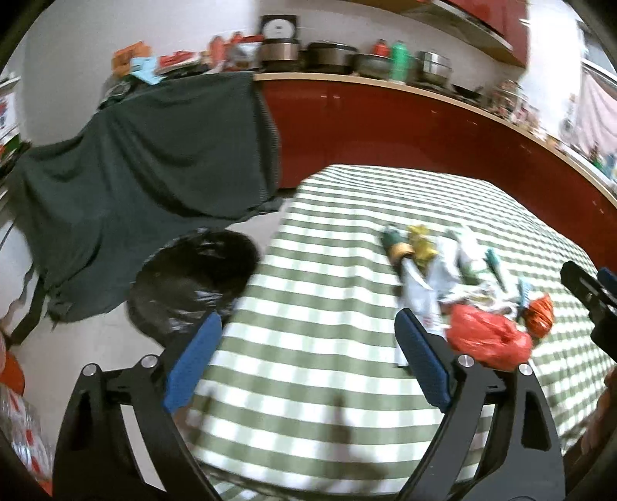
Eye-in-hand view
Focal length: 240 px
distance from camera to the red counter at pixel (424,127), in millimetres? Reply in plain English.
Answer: It's roughly 1238 millimetres from the lens.
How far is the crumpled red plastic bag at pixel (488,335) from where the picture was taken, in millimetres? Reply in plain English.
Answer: That's 153 millimetres.
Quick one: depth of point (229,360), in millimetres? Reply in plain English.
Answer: About 169 millimetres from the camera.
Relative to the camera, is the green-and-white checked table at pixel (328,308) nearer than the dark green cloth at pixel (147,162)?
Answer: Yes
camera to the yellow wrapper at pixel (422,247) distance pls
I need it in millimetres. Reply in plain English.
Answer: Close to 250 millimetres.
